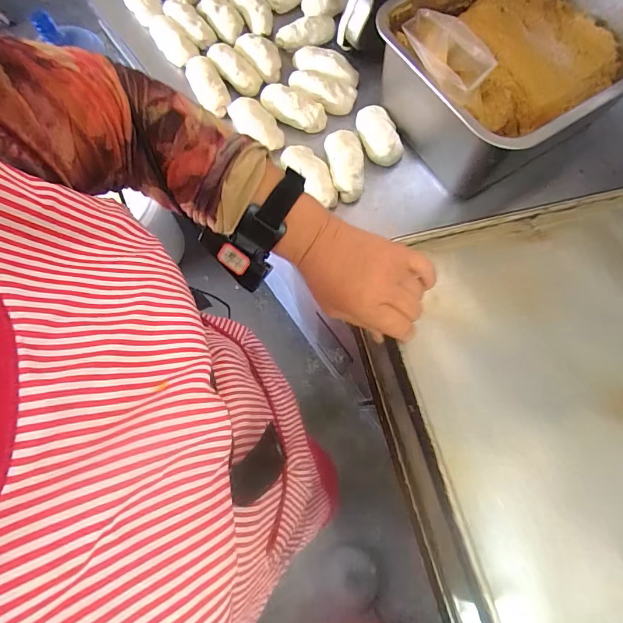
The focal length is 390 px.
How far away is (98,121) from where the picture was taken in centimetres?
25.2

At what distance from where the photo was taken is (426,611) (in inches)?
45.20

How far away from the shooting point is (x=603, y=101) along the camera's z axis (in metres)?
0.416

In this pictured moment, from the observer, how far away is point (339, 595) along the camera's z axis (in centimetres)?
113.2

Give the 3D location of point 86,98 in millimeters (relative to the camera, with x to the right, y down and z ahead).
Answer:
(-148, -142, 244)

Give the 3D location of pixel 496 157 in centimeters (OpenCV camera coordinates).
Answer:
(22.1, -18.5, 44.3)

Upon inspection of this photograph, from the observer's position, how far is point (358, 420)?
1.265 m

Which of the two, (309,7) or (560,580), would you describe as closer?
(560,580)

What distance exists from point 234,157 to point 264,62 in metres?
0.402

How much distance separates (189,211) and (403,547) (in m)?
1.180

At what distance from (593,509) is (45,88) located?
1.753ft

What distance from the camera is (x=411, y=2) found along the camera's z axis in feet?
1.518

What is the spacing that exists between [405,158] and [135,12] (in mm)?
537

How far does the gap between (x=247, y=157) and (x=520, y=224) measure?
299mm

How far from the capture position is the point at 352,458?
1.229 m

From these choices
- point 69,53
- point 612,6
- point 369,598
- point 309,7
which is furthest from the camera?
point 369,598

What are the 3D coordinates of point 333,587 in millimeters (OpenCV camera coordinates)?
(62, 722, 1138)

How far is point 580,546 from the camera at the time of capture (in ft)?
1.159

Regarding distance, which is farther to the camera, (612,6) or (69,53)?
(612,6)

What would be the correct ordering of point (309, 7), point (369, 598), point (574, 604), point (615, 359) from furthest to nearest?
1. point (369, 598)
2. point (309, 7)
3. point (615, 359)
4. point (574, 604)

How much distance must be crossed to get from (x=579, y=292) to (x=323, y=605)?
110.0 centimetres

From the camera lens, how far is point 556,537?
352mm

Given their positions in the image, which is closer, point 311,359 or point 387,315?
point 387,315
